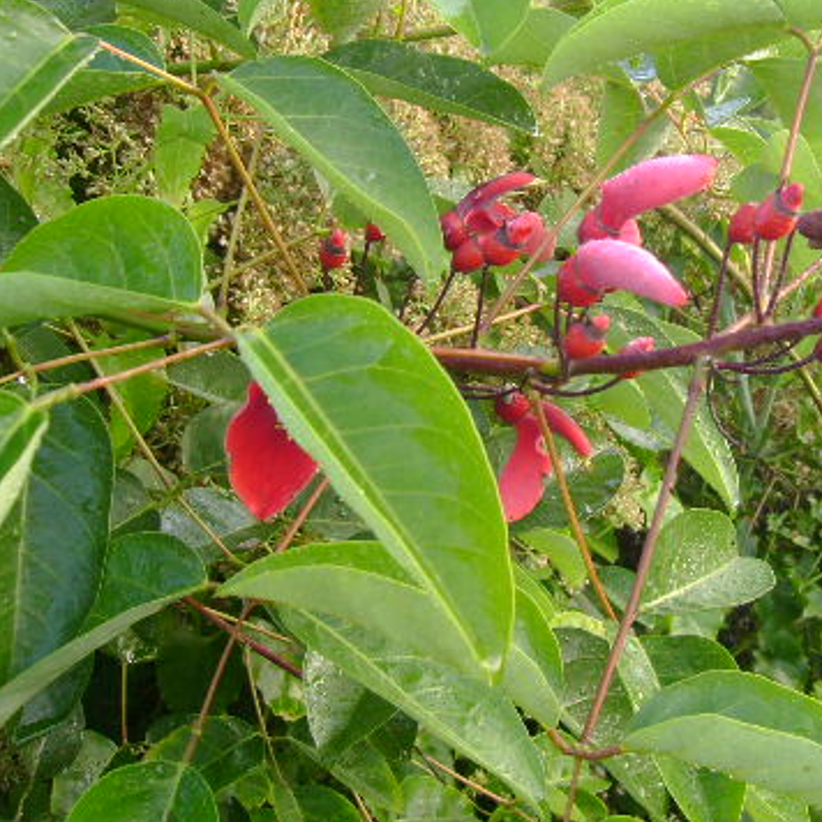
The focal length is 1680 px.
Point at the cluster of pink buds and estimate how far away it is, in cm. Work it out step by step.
Pixel: (532, 451)
Edges: (513, 520), (543, 400)
Apparent size = √((543 - 513)² + (520 - 400)²) = 124 px
Real size ≈ 3.9 cm
Distance from the camera = focal length · real size / apparent size = 1680 · 3.9 / 124 = 52.8 cm
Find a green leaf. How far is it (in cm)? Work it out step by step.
Pixel: (395, 453)
Edges: (299, 301), (511, 633)
Apparent size = √((511 - 299)² + (633 - 301)²) = 394 px
Real size ≈ 8.6 cm
Distance from the camera = focal length · real size / apparent size = 1680 · 8.6 / 394 = 36.7 cm
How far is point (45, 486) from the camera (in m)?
0.432
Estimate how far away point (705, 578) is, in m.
0.589
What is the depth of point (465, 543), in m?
0.356
